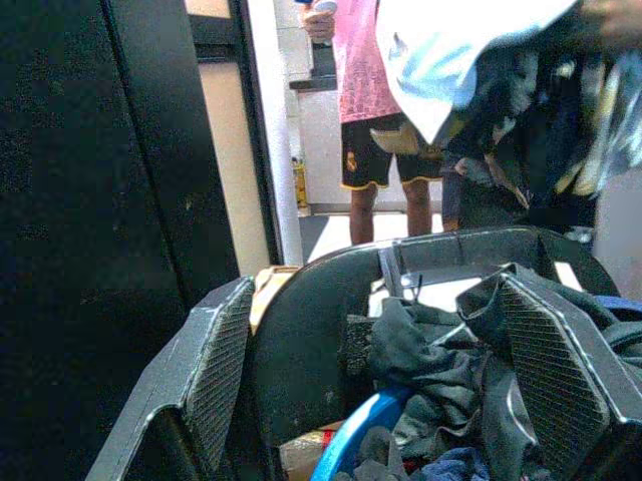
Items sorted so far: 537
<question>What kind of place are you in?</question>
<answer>It looks like a cluttered indoor room with a light-coloured wall at the back.</answer>
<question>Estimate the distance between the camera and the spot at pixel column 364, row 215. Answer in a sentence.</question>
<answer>The depth of the spot at pixel column 364, row 215 is 1.255 metres.</answer>
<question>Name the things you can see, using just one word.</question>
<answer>Clothes</answer>
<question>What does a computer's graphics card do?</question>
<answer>It processes images and video so they can be shown on a screen.</answer>
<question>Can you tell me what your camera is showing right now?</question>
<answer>My gripper is over a black container of dark, crumpled fabric, with a person in black shorts standing beyond it and cloth items at the upper right.</answer>
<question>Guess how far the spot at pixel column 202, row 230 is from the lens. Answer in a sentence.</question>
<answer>In camera coordinates, the spot at pixel column 202, row 230 has a depth of 0.332 metres.</answer>
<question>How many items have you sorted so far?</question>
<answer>537 items</answer>
